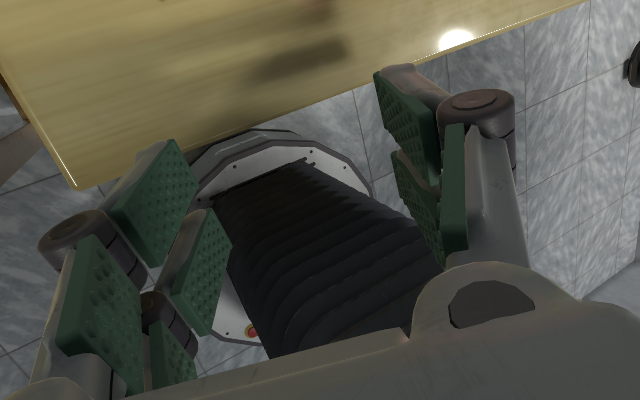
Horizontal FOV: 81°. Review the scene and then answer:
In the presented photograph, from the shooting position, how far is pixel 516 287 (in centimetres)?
3.9

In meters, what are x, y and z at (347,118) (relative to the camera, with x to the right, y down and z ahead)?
(0.092, -0.272, 1.258)

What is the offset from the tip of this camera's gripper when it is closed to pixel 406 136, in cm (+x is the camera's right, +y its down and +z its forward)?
(3.1, -1.2, -2.8)

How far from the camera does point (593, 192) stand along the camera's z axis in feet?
6.751

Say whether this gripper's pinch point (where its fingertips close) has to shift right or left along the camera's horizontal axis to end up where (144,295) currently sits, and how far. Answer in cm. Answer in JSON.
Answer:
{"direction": "left", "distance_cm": 4.3}

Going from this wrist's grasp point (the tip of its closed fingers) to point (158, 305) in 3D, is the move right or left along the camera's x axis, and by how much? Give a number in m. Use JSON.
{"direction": "left", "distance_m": 0.036}

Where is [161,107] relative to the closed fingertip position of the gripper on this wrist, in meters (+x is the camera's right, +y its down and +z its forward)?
(-0.125, -0.073, 0.188)

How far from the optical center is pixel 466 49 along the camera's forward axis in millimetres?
1388

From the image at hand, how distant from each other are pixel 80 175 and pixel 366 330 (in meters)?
0.307

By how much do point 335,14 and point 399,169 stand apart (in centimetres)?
27.9

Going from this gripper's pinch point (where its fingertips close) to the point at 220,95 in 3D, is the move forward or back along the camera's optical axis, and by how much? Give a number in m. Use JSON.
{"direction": "forward", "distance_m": 0.205}

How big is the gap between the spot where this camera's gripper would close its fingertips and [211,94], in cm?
23.7

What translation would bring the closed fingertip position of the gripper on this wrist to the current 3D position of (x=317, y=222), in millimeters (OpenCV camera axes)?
(4, 43, 522)

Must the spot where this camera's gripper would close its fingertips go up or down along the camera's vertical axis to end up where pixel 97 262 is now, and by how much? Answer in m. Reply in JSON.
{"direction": "down", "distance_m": 0.018}

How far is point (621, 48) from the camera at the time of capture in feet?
5.856

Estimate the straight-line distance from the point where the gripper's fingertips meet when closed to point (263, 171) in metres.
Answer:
0.794

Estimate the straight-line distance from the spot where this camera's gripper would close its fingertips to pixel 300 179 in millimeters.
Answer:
709

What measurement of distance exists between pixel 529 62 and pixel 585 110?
50.6 centimetres

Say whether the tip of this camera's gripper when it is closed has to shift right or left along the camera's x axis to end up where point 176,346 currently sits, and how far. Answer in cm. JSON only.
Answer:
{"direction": "left", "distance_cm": 2.9}

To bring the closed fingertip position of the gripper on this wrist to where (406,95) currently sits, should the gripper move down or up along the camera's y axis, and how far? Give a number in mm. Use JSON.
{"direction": "up", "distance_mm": 23}
